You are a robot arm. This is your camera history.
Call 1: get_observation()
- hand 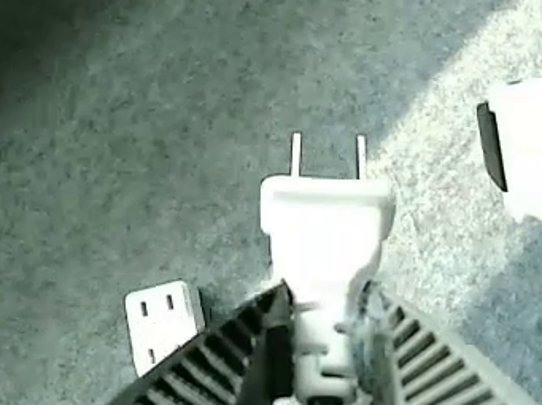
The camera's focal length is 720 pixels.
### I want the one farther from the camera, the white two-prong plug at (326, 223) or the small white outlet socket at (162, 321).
small white outlet socket

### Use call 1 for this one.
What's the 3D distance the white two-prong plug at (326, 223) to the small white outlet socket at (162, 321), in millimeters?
205

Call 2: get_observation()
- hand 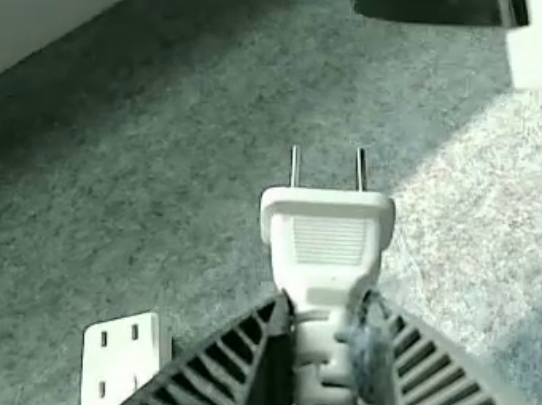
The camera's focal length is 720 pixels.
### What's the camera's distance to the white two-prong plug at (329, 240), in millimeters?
131

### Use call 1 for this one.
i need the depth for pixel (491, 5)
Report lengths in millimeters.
361

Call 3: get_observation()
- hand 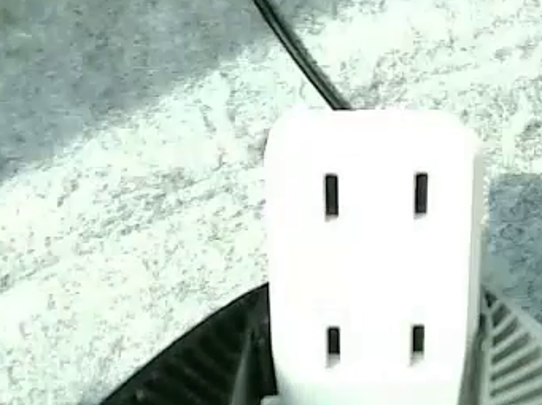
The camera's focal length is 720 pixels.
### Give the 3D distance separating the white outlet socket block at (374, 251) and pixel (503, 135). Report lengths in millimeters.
102

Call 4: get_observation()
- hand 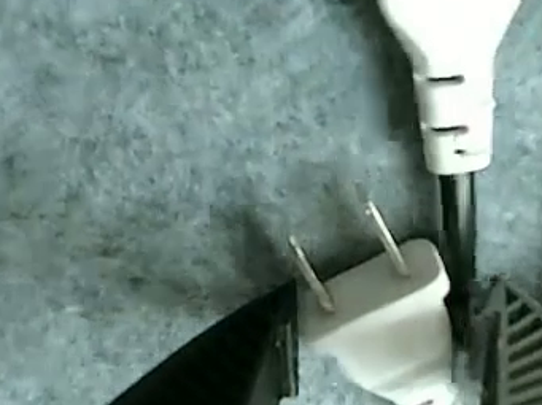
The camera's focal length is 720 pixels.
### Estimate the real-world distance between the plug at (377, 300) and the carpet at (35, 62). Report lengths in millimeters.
60

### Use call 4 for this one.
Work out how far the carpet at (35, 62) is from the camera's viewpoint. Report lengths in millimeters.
105

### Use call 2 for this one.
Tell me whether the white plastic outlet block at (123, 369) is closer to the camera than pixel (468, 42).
Yes.

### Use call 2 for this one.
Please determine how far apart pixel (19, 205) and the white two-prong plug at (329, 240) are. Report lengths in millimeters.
285

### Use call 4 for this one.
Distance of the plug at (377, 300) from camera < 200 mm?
Yes.

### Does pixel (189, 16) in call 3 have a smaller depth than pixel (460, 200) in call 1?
Yes.

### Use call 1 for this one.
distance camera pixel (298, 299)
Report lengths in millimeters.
131

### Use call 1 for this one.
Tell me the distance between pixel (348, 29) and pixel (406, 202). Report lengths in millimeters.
100

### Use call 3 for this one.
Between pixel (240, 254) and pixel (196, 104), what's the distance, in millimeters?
44

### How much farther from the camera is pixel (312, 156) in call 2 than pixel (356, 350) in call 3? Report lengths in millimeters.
249

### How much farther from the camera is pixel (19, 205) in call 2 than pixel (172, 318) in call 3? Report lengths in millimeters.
167

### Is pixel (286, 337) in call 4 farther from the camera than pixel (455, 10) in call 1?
No.

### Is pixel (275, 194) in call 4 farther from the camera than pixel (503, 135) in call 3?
No.

